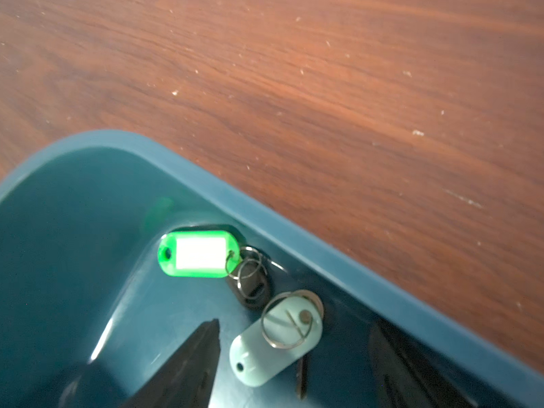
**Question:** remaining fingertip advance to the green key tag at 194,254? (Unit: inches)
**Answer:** 1.1 in

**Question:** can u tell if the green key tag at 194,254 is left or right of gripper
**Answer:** Left

